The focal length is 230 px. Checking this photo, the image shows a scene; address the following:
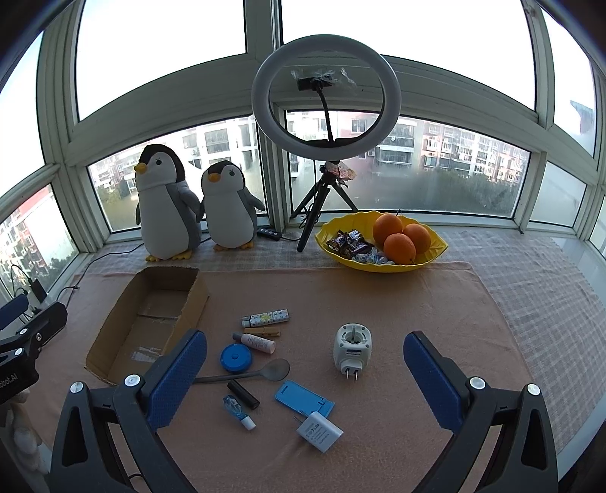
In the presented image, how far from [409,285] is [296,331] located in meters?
0.243

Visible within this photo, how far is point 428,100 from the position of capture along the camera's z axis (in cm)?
37.3

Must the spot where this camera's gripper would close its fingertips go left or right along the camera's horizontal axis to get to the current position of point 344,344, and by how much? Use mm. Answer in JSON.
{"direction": "right", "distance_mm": 53}

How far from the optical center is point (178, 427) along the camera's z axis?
0.775ft

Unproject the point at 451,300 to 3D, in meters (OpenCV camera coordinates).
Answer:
(0.293, 0.073, 0.397)

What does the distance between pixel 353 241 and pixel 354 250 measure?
0.075 ft

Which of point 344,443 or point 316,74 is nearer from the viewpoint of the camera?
point 344,443

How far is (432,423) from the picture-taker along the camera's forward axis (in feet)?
0.754

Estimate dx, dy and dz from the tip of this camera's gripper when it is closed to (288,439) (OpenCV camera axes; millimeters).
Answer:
(-21, 186, 107)

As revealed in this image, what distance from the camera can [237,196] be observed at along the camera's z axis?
48.9cm

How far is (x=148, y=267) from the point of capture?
0.418m

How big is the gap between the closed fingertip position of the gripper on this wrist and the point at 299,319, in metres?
0.269

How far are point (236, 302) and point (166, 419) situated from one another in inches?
14.71

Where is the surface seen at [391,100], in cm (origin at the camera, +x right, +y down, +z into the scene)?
(14.3, -26.9, 29.7)

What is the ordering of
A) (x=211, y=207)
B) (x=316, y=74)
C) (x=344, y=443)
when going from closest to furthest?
(x=344, y=443) → (x=316, y=74) → (x=211, y=207)

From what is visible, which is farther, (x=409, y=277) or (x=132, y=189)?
(x=132, y=189)

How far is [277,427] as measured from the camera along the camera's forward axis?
25.0 centimetres

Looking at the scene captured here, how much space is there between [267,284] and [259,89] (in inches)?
14.14

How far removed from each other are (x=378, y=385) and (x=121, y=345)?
1.511 feet

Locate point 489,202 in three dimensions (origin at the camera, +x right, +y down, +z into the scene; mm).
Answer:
(641, -213, 601)

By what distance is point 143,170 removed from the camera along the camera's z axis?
16.21 inches

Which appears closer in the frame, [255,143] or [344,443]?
[344,443]

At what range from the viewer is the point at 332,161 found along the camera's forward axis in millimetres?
432

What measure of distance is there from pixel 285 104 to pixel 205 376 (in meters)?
0.537

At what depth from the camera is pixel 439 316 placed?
370 mm

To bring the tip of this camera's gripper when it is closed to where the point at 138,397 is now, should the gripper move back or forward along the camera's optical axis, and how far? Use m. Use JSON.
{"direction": "back", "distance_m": 0.074}

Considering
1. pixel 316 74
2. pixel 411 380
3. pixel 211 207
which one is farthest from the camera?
pixel 211 207
